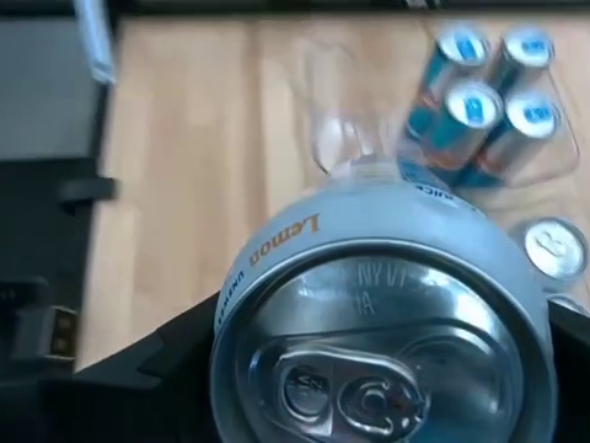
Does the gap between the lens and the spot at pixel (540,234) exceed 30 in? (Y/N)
N
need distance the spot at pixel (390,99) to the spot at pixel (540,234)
Approximately 11.2 in
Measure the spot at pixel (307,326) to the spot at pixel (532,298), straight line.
Approximately 1.5 in
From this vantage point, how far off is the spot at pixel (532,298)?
Approximately 2.5 in
